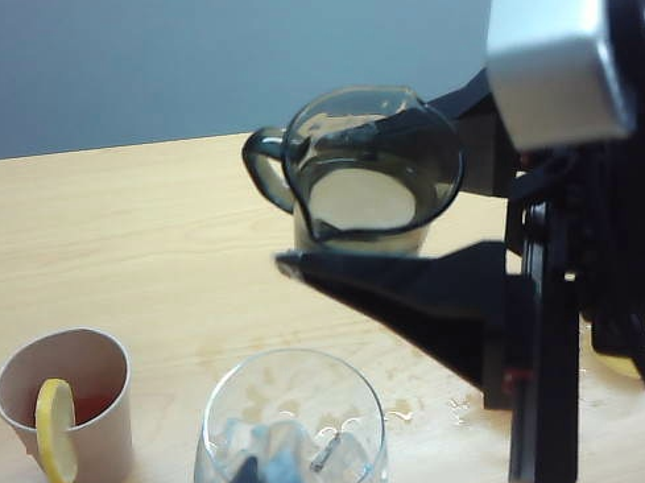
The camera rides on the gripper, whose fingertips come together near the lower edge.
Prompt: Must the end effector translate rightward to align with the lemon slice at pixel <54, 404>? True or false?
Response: False

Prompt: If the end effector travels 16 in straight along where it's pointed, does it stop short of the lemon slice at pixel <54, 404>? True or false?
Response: False

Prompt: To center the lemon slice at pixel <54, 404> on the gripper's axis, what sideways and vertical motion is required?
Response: Left 5.1 in and down 5.6 in

